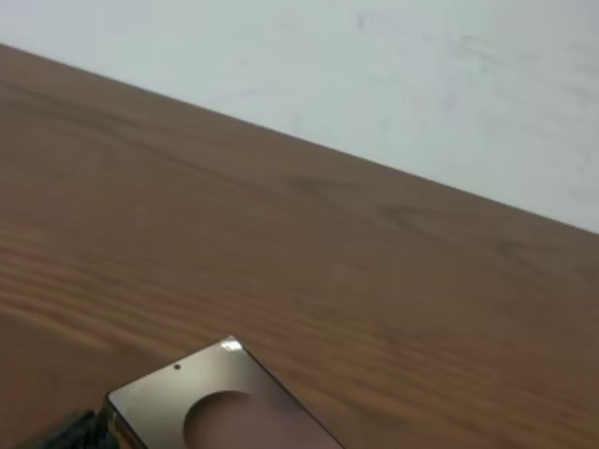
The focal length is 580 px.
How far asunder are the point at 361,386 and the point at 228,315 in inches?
3.62

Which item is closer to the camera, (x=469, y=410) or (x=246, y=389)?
(x=246, y=389)

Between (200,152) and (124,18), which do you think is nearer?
(200,152)

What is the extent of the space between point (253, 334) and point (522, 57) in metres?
0.394

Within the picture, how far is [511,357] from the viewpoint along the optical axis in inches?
15.32

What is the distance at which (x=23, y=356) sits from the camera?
301 mm

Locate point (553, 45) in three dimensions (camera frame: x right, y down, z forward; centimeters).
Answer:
(25.0, -17.7, 54.0)

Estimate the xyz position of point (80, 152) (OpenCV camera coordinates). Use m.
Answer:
(-0.168, -0.055, 0.478)

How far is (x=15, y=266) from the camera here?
13.97 inches

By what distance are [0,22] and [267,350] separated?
0.463 metres

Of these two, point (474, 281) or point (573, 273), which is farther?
point (573, 273)

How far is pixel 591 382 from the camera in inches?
15.27

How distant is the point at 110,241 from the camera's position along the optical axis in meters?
0.394

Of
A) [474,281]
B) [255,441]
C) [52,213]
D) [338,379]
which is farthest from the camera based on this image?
[474,281]

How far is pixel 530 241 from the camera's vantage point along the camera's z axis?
55.7cm

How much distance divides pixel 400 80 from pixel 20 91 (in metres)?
0.347

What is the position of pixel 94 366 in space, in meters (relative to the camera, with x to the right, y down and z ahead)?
(-0.102, 0.072, 0.305)

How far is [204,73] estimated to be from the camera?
60.2 centimetres

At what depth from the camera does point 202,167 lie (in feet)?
1.669

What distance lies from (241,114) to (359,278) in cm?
26.6

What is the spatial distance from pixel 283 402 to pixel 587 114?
0.455 metres

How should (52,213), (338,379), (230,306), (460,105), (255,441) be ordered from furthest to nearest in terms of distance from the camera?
(460,105) → (52,213) → (230,306) → (338,379) → (255,441)

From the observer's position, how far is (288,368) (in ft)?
1.097
